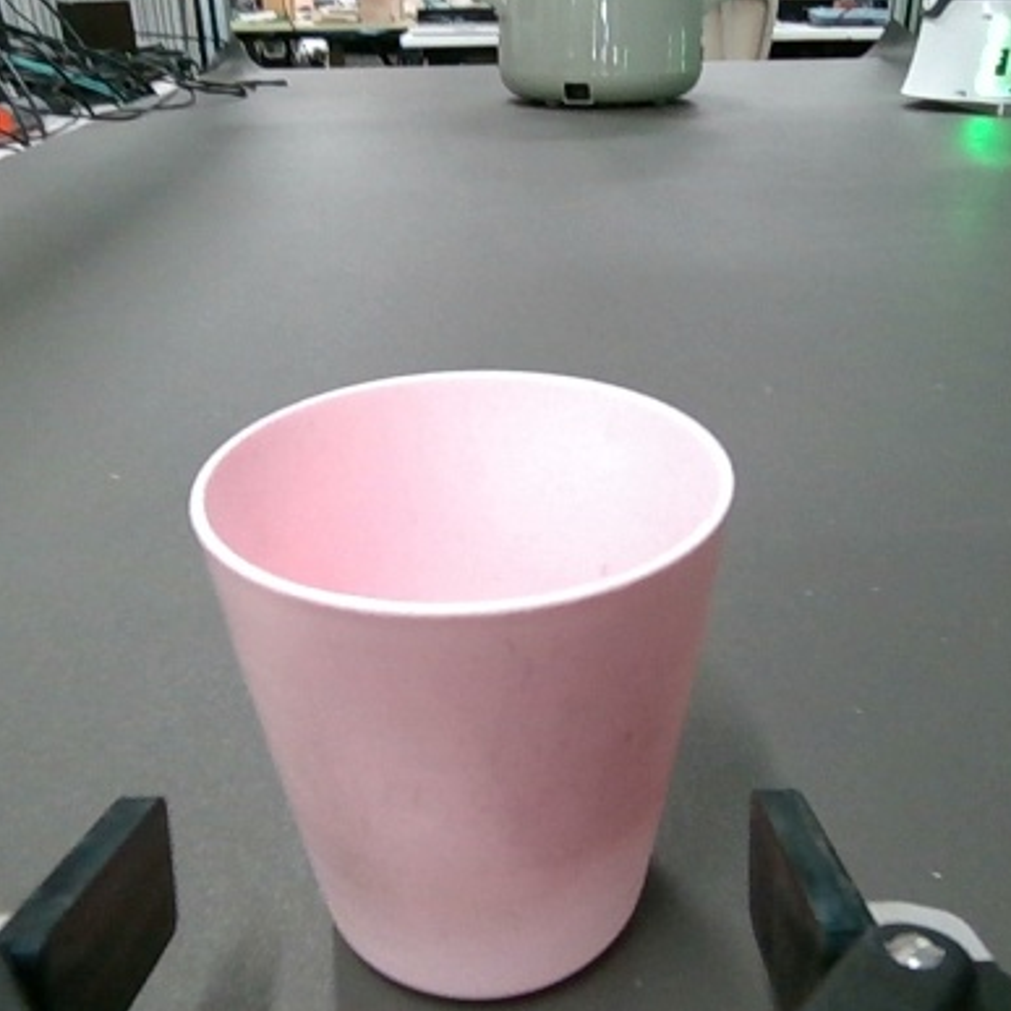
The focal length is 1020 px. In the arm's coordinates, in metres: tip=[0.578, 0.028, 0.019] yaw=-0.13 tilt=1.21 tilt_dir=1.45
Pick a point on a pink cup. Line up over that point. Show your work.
Pink cup: pixel (461, 562)
Going straight down, the gripper lands at: (473, 931)
Error right in the image: about -0.002 m
Error up in the image: about 0.040 m
Image right, in the arm's axes = (cos(yaw), sin(yaw)) = (cos(-0.13), sin(-0.13)) = (0.992, -0.130)
Image up, in the arm's axes = (-sin(yaw), cos(yaw)) = (0.130, 0.992)
Move = error right * image right + error up * image up = -0.002 * (0.992, -0.130) + 0.040 * (0.130, 0.992) = (0.003, 0.040) m
Goal = tip + move = (0.578, 0.028) + (0.003, 0.040) = (0.581, 0.068) m
Length of the move = sqrt(0.003^2 + 0.040^2) = 0.040 m
Already lined up (within 0.02 m)? 0.040 >= 0.02, so no
